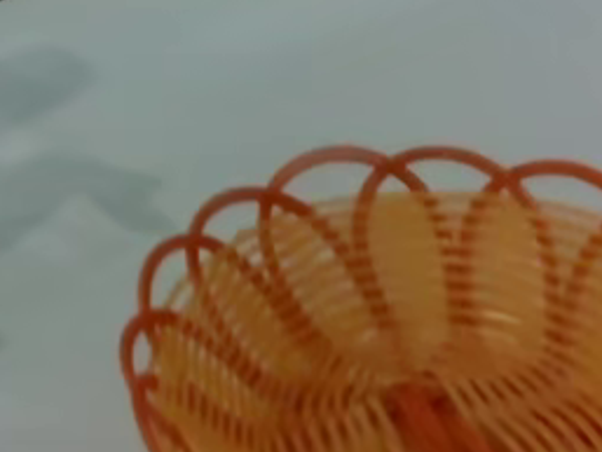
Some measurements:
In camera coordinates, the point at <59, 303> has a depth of 434 mm.
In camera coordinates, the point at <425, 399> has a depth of 335 mm.
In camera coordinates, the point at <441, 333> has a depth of 349 mm.
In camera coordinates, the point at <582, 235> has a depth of 339 mm.
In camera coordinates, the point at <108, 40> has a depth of 592 mm.
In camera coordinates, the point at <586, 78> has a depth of 525 mm.
